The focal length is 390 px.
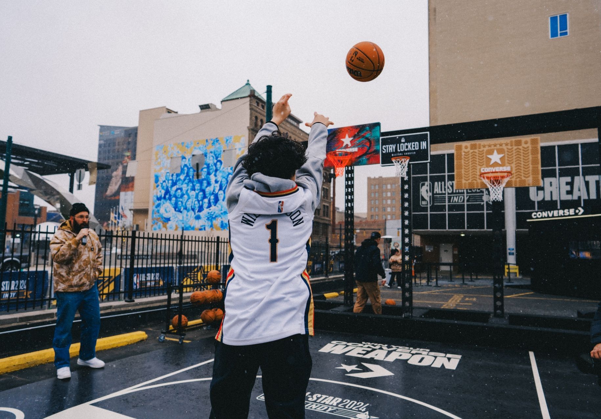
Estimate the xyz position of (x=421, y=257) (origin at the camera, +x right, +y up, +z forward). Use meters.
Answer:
(10.23, -4.07, 32.69)

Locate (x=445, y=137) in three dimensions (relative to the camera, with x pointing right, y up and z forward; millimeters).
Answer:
(3250, 1601, 8672)

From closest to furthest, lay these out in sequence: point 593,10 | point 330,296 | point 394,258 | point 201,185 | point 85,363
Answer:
point 85,363, point 330,296, point 394,258, point 593,10, point 201,185

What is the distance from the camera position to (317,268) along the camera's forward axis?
64.7 ft

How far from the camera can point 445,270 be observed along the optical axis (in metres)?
35.2

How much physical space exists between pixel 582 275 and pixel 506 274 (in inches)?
445

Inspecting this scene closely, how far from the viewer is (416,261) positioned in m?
30.2

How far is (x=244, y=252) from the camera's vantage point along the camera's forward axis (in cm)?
203

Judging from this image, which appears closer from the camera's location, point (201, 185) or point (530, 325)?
point (530, 325)

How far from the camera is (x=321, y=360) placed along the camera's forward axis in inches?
251

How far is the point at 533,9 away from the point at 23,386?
1477 inches

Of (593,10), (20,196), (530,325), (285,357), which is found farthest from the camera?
(20,196)

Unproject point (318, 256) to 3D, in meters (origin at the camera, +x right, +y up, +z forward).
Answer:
(0.95, -2.46, 20.17)

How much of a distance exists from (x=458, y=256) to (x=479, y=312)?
2584cm

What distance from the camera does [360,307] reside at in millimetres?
9344

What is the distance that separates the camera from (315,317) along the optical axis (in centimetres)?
916

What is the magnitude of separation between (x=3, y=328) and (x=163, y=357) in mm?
2849

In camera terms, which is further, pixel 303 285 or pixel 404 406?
pixel 404 406

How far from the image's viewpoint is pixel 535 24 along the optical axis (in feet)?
98.3

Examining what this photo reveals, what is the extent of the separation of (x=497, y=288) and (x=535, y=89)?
2763 cm

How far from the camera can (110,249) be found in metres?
9.23

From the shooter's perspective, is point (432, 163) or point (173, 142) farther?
point (173, 142)

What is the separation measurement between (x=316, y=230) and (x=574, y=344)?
56594mm
